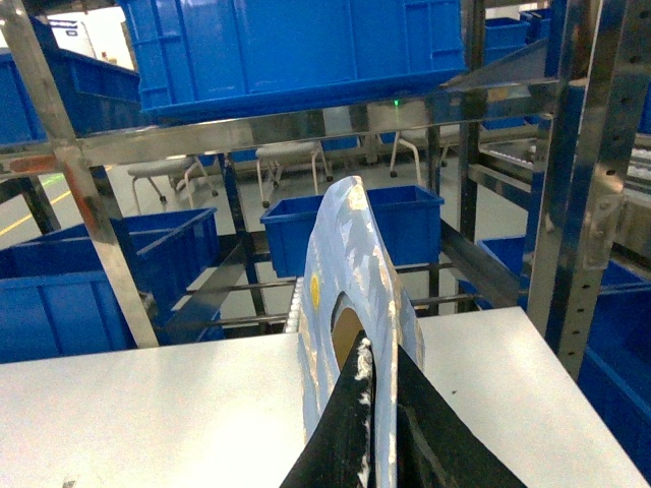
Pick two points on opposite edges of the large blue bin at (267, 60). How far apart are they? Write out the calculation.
Actual size ~ 40.5 cm
Edge pixels: (137, 60), (463, 60)
Size in the image = 463 - 137 = 326 px
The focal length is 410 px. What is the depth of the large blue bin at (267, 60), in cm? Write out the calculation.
Depth = focal length * actual size / size in the image = 410 * 40.5 / 326 = 50.9 cm
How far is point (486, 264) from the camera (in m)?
0.957
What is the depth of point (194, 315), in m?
0.900
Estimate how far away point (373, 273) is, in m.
0.094
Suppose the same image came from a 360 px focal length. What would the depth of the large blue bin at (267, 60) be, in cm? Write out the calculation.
Depth = focal length * actual size / size in the image = 360 * 40.5 / 326 = 44.7 cm
